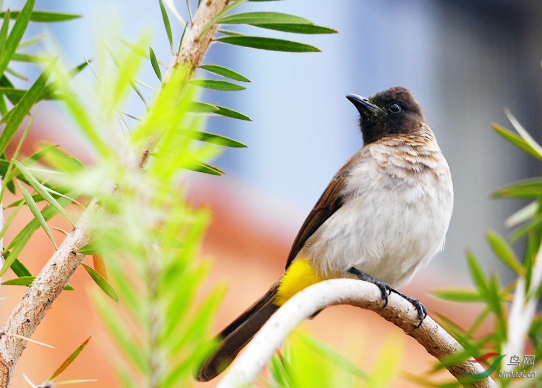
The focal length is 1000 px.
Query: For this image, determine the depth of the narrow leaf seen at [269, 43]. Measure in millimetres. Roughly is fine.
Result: 481 mm or so.
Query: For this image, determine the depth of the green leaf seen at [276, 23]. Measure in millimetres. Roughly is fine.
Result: 474 mm or so.
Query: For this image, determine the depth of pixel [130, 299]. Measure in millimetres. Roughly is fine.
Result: 334 mm or so.
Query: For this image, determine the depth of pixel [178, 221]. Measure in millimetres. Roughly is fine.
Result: 334 mm or so.
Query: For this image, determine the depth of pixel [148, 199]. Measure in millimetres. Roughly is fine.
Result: 336 mm or so.
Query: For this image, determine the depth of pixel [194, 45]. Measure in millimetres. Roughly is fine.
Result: 464 mm or so.
